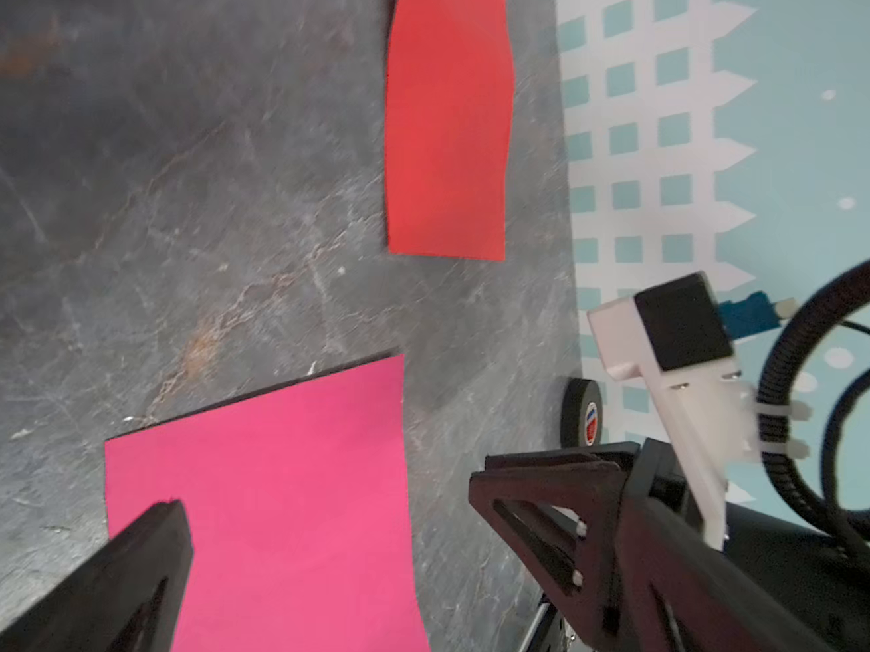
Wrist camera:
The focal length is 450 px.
To bring the tool in line with the black tape roll located at column 585, row 421, nudge it right.
The magenta paper located at column 276, row 515 lies to the gripper's left.
In the pointing direction, the distance still to close between the jaws and the black tape roll located at column 585, row 421 is 29.4cm.
The forward offset of the magenta paper located at column 276, row 515 from the gripper's fingertips along the approach axis is 6.7cm.
